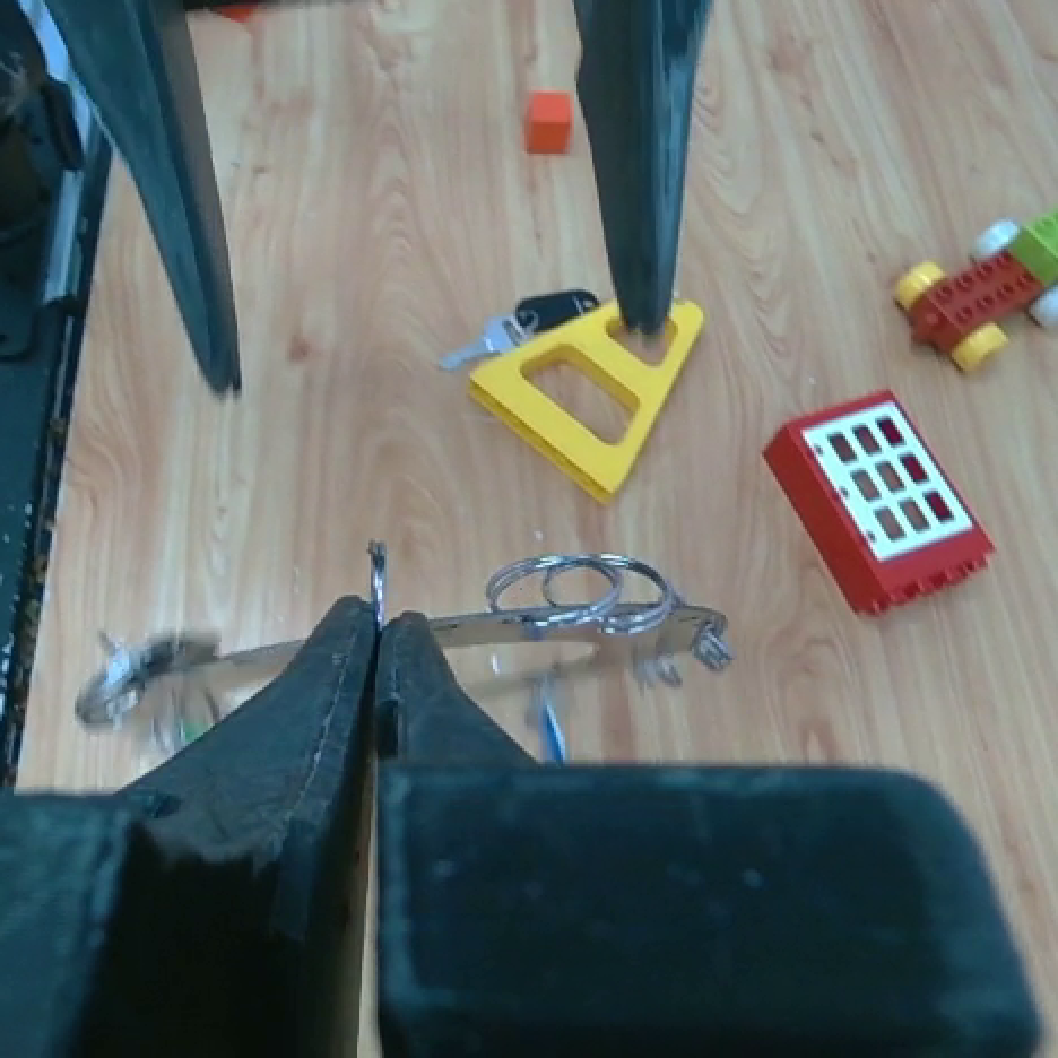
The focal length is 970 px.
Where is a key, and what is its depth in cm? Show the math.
Location: (505, 335)
Edge pixels: (439, 365), (518, 325)
Size in the image = sqrt((518 - 439)^2 + (365 - 325)^2) = 89 px
True size: about 5.0 cm
Distance from the camera = focal length * true size / size in the image = 970 * 5.0 / 89 = 54.5 cm
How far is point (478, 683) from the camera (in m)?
0.449
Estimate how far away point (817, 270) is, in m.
0.567
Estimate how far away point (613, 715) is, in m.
0.446
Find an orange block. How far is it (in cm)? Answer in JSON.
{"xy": [552, 109], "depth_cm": 57.8}
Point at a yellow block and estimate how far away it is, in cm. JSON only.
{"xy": [586, 347], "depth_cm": 51.5}
